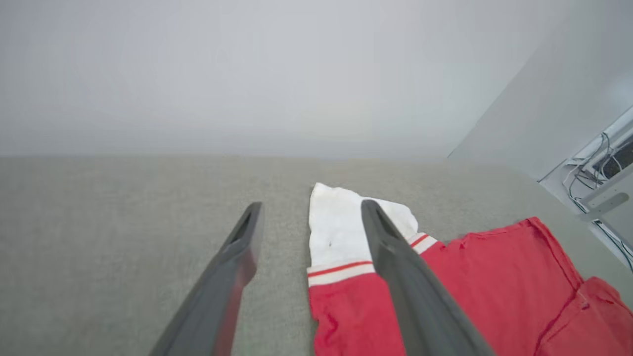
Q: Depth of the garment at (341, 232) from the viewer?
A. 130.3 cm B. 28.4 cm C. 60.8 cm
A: B
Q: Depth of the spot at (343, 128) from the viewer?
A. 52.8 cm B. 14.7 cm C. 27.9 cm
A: A
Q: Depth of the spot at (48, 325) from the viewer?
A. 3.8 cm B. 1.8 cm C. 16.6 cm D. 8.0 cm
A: C
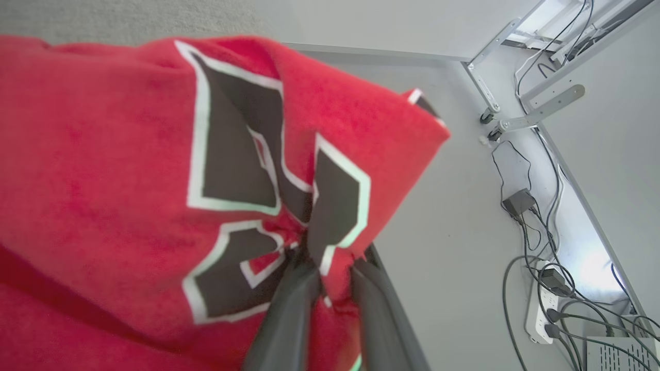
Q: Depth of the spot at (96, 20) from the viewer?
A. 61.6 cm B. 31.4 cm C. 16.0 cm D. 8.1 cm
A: C
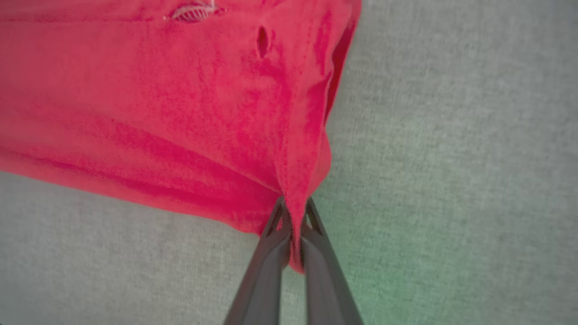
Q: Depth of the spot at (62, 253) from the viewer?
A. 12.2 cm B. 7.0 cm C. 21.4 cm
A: A
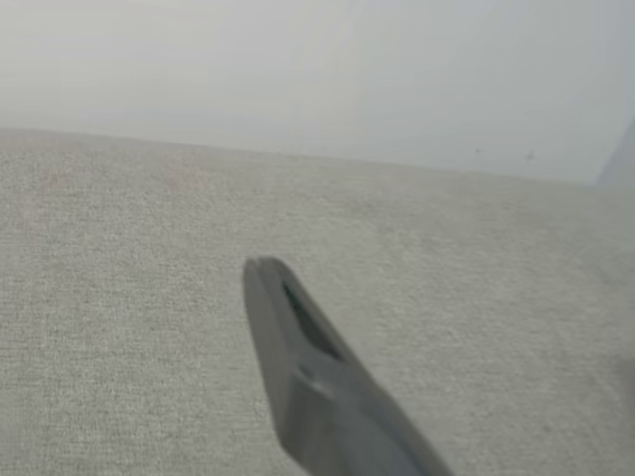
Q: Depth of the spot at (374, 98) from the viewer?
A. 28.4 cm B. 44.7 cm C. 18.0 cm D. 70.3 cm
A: D
